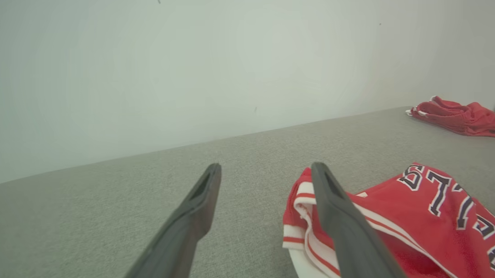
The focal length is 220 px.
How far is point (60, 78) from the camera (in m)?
0.43
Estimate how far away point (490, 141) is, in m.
0.41
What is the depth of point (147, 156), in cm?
38.9
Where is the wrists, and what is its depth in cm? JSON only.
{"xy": [463, 120], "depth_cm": 41.7}
